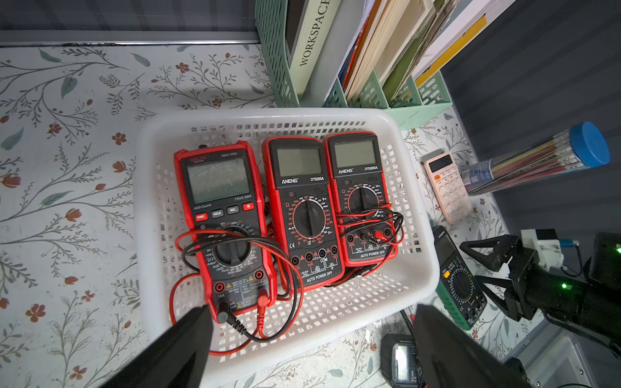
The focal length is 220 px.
Input: When pixel columns are numbered from the left, which object has the smaller column index, the green multimeter at (458, 290) or the red meter at (352, 148)?
Output: the red meter
Input: If you slide a card upward over the picture from the bottom, which of the red meter at (352, 148) or the green multimeter at (458, 290) disappears sooner?
Output: the green multimeter
Input: If the red meter at (352, 148) and the green multimeter at (458, 290) were packed in a box in reverse order from how the photo shows them, which side would the green multimeter at (458, 290) be on, right or left?
Output: left
Input: If the photo is rotated 90 degrees clockwise, which ends up farther left: the green multimeter at (458, 290) or the red-and-black multimeter at (294, 158)?
Output: the green multimeter
